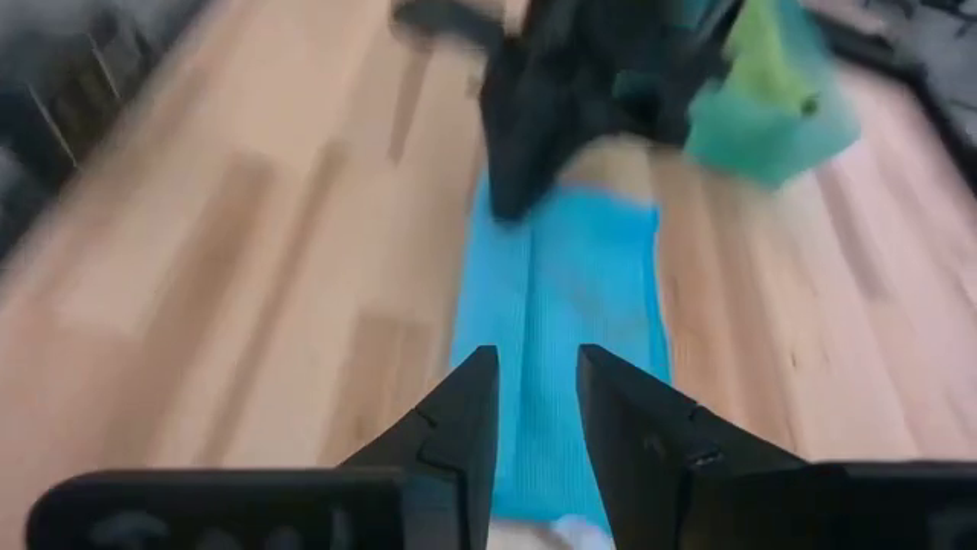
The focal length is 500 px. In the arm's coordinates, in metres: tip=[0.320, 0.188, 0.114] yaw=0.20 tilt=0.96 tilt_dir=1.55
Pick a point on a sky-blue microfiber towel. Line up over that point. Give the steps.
Sky-blue microfiber towel: pixel (557, 295)
Where the gripper would land: (425, 471)
Gap right in the image ≈ 0.069 m
Gap up in the image ≈ 0.100 m
Image right, in the arm's axes = (cos(yaw), sin(yaw)) = (cos(0.20), sin(0.20)) = (0.980, 0.199)
Image up, in the arm's axes = (-sin(yaw), cos(yaw)) = (-0.199, 0.980)
Move = gap right * image right + gap up * image up = 0.069 * (0.980, 0.199) + 0.100 * (-0.199, 0.980) = (0.048, 0.112) m
Target = tip + move = (0.320, 0.188) + (0.048, 0.112) = (0.368, 0.300) m
Length of the move = sqrt(0.048^2 + 0.112^2) = 0.122 m
Lined up before moving (within 0.02 m)? 0.122 >= 0.02, so no
